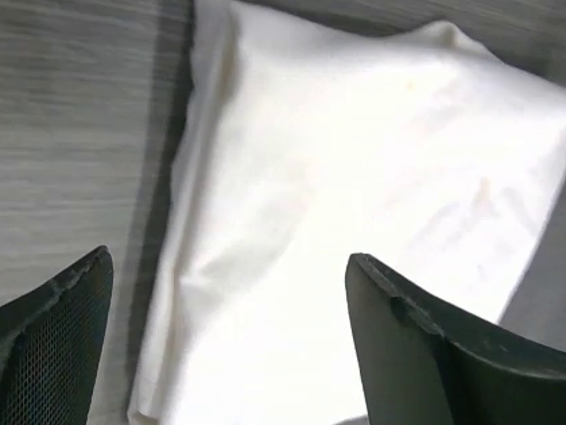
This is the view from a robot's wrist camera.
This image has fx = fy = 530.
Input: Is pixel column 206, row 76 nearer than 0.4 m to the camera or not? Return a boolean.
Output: true
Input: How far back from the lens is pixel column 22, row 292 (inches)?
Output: About 8.2 in.
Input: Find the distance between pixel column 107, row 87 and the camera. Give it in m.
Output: Maybe 0.188 m.
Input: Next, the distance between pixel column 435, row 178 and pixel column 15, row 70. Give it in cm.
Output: They're about 19.5 cm apart.
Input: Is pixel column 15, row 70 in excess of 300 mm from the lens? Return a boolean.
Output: false
